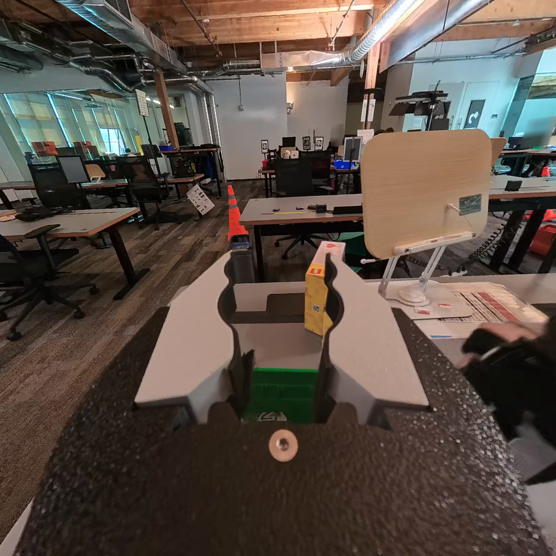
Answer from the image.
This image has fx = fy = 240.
1. Which one is deeper in the image, the point at (296,2) or the point at (221,398)?
The point at (296,2).
2. Tell me the distance between the camera and the point at (149,306). (in feet)
6.7 feet.
3. Can you tell how far the point at (249,228) is from the camera, in feet?
12.1 feet.
